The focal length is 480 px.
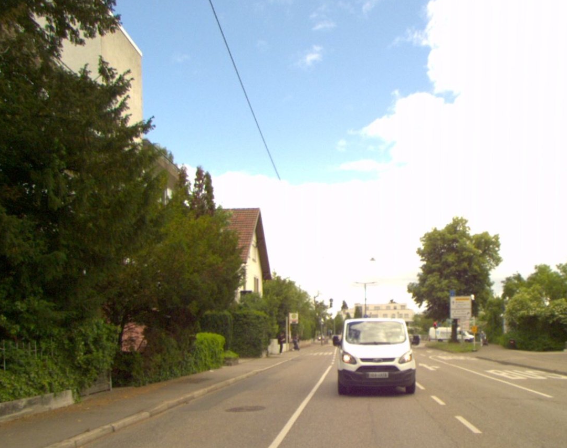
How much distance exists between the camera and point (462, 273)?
167 ft

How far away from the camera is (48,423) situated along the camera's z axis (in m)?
8.98

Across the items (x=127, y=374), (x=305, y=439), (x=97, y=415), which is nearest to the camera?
(x=305, y=439)

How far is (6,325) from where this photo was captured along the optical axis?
31.0 feet

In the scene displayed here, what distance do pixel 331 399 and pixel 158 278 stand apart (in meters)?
6.50

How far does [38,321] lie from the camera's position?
967cm

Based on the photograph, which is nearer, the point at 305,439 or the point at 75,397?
the point at 305,439

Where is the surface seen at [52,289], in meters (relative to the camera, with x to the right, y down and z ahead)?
(-4.62, 1.43, 10.50)

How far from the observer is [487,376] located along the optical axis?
15227mm

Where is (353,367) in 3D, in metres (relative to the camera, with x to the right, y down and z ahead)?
(1.71, 3.43, 11.06)

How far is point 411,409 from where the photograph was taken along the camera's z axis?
8631 millimetres

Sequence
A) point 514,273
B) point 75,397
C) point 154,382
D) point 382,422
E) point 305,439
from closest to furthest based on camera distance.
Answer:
point 305,439, point 382,422, point 75,397, point 154,382, point 514,273

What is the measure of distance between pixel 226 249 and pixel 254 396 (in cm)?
485

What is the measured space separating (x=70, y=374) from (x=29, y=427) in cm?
207

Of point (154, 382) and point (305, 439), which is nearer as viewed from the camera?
point (305, 439)

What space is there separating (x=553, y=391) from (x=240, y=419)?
26.8ft

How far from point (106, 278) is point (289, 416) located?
4.97 m

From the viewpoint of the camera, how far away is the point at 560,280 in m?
39.5

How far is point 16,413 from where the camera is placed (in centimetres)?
881

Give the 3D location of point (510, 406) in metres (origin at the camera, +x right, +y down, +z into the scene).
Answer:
(4.67, 3.67, 8.77)

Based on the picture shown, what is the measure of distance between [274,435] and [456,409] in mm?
3736

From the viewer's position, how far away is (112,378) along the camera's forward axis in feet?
48.1

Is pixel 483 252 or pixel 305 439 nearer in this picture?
pixel 305 439
